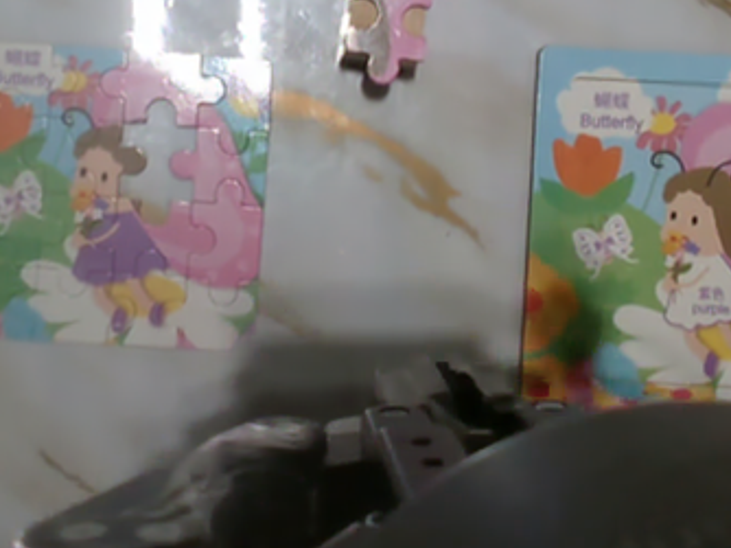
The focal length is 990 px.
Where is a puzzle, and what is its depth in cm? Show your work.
Position in the image: (103, 266)
Opposite edges: (108, 343), (126, 54)
Size in the image = √((126 - 108)² + (343 - 54)²) = 290 px
True size ≈ 11.9 cm
Distance = focal length · true size / size in the image = 990 · 11.9 / 290 = 40.6 cm
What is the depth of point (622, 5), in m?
0.411
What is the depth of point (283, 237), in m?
0.410
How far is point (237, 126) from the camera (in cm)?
40.9
